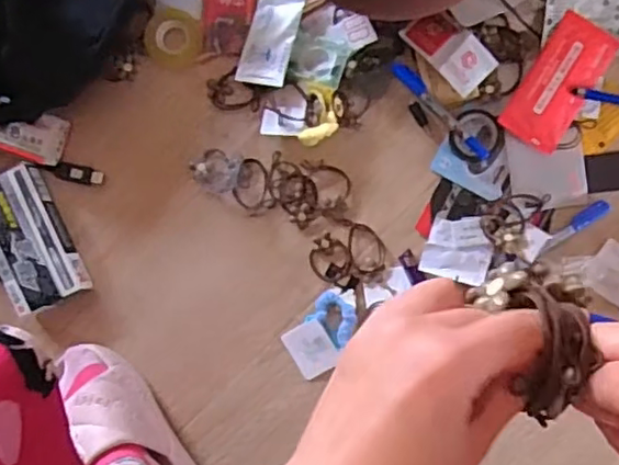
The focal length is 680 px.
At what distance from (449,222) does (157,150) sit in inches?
12.54

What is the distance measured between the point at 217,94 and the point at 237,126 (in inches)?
1.54

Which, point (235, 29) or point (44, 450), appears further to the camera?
point (235, 29)

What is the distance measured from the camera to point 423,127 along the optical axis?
70.5 cm

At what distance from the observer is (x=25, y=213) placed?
0.727 meters

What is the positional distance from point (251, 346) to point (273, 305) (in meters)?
0.050

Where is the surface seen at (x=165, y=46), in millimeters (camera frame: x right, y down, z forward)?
(-151, -195, 733)

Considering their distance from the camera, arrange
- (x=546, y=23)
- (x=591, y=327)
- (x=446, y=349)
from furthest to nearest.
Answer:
(x=546, y=23) → (x=591, y=327) → (x=446, y=349)

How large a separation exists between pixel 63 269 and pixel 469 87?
17.99 inches

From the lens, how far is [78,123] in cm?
74.4

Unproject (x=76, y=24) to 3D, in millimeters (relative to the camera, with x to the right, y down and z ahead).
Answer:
(-234, -209, 709)

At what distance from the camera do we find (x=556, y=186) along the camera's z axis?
68.3 centimetres

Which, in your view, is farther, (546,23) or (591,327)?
(546,23)

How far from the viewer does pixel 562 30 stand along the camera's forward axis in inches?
26.80

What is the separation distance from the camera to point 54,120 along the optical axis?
2.417 feet

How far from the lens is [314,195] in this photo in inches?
28.25

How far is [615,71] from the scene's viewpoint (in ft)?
2.246

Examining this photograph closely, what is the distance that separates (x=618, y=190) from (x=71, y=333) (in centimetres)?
60.7

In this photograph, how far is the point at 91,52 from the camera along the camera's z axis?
72.4 centimetres

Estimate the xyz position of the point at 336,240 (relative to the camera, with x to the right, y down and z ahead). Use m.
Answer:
(0.029, 0.009, 0.714)

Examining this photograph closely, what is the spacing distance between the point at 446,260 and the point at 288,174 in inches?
7.40

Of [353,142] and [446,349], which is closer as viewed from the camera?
[446,349]

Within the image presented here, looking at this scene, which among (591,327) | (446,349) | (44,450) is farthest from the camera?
(44,450)
